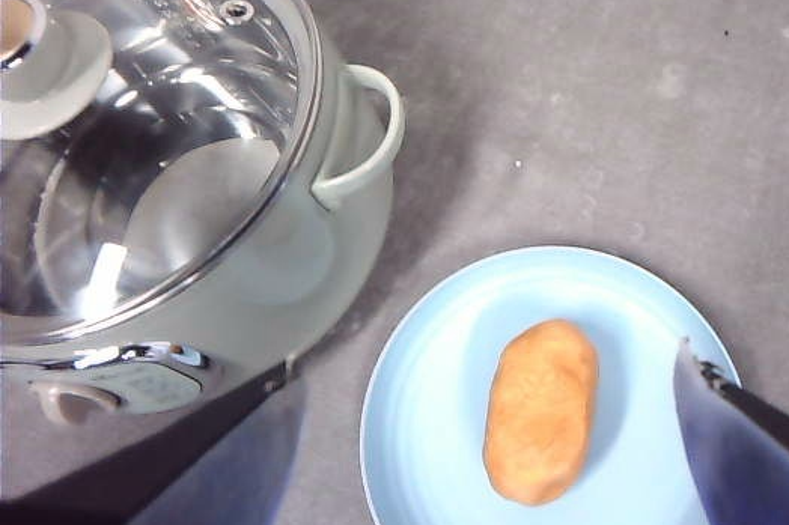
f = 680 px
**If this image were spun half a turn, would the gripper appear right of the lid seen at (161,56)?**
No.

**Splitting the image with a vertical line between the potato seen at (547,376) and the lid seen at (161,56), is the potato seen at (547,376) in the left or right part?**
Right.

**To keep the potato seen at (547,376) in the shot while discarding one half, left or right, which half goes?**
Left.

